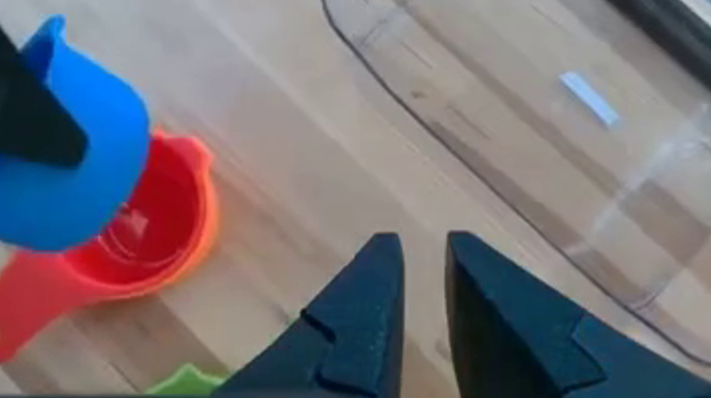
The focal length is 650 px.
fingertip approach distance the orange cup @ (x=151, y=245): 22 cm
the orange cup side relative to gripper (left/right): left
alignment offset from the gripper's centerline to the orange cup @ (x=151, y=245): 13 cm left; 12 cm down
